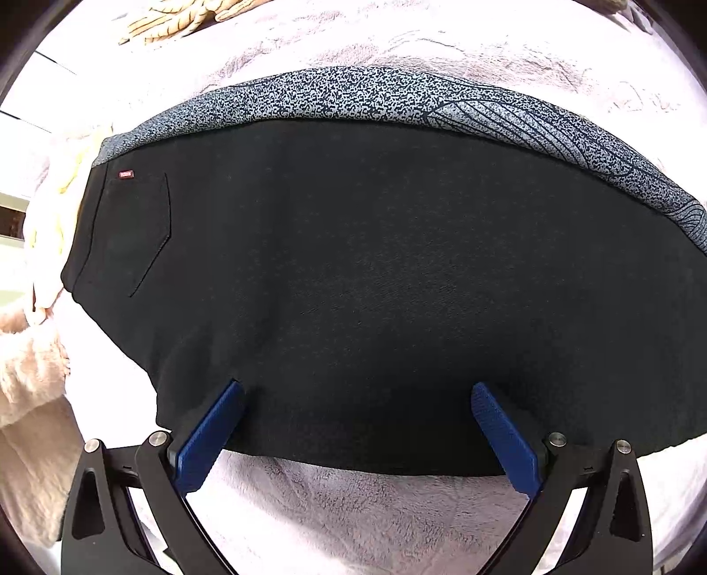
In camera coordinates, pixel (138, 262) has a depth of 165 mm.
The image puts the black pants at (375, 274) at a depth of 128 mm.
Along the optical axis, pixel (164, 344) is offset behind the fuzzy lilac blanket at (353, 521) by 35 mm.
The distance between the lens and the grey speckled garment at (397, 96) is 119 mm.
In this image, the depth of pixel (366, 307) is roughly 126 mm.
